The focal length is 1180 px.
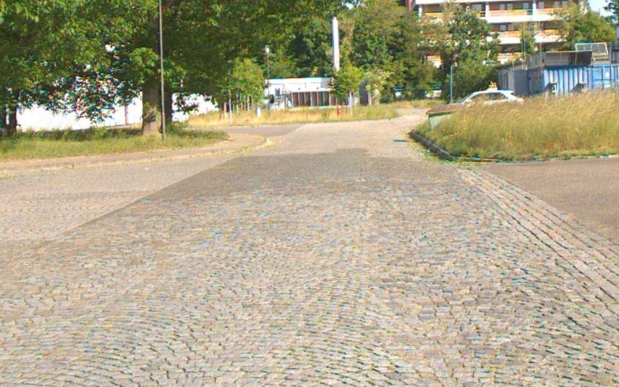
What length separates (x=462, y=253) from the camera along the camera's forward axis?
37.7 feet

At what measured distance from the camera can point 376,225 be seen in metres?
14.5

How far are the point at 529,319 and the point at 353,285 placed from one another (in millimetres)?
1934

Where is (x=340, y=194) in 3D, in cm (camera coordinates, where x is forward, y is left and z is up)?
(1912, -51, -2)

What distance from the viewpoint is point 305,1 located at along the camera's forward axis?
4484cm

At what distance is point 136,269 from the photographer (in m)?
11.4

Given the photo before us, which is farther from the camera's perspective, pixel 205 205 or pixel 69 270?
pixel 205 205

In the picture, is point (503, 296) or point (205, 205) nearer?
point (503, 296)

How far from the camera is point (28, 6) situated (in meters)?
29.1

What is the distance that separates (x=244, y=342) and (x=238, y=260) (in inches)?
158

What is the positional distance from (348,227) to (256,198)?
16.6ft

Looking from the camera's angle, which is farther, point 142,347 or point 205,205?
point 205,205

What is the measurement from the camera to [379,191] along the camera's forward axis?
19603 mm

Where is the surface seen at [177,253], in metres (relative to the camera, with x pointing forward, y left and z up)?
(12.32, 1.36, -0.58)

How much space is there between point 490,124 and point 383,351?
74.0 ft

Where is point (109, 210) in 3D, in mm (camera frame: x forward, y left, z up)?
(17598, 2940, -237)

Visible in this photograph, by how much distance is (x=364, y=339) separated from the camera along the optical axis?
7.63 m

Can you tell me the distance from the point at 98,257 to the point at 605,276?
512cm

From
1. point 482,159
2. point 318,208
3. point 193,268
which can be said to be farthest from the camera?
point 482,159

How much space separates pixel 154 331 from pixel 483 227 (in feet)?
22.2

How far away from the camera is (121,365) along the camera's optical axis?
7135mm

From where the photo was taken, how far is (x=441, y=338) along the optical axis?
25.2 ft

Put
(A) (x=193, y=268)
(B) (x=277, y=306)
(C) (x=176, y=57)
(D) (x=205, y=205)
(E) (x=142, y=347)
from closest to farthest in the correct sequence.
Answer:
(E) (x=142, y=347)
(B) (x=277, y=306)
(A) (x=193, y=268)
(D) (x=205, y=205)
(C) (x=176, y=57)
